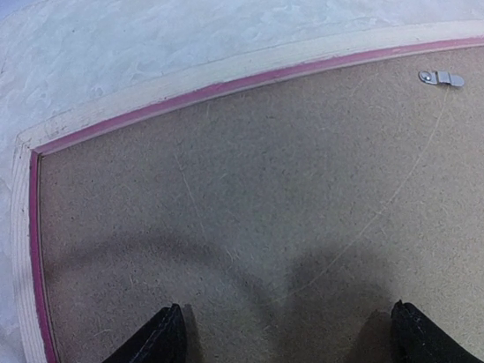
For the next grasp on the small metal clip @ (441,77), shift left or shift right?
right
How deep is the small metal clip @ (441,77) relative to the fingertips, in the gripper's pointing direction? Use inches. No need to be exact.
3
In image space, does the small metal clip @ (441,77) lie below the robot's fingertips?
no
